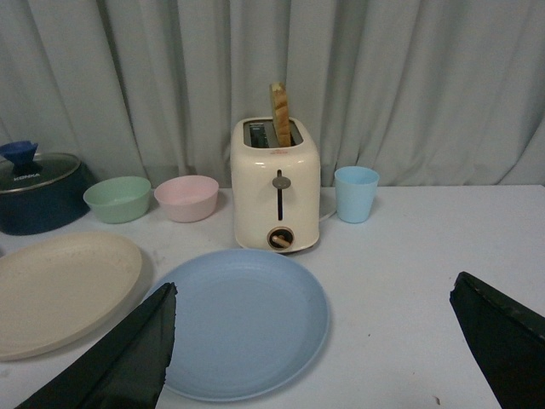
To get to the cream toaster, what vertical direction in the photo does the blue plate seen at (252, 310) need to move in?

up

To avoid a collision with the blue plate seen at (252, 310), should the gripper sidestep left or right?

right

